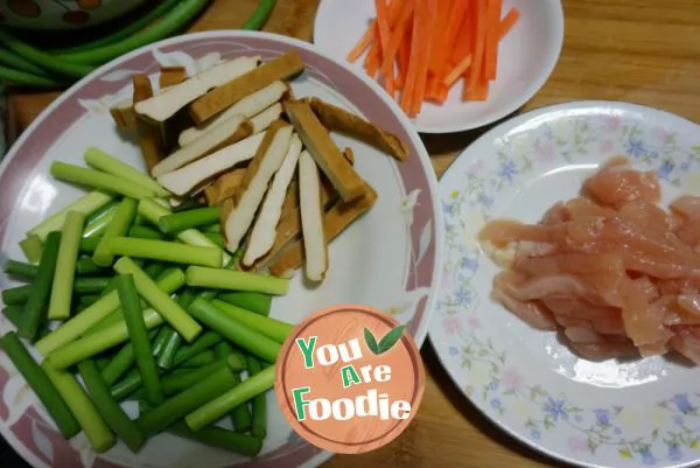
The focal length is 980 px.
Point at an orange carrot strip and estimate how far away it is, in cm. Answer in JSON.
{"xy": [363, 42], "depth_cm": 51.9}
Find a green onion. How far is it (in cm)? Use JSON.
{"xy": [98, 315], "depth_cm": 42.5}
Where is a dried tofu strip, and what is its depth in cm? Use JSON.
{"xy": [272, 207], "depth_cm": 43.6}
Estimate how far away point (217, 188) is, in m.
0.443
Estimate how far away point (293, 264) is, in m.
0.444
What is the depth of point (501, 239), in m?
0.472
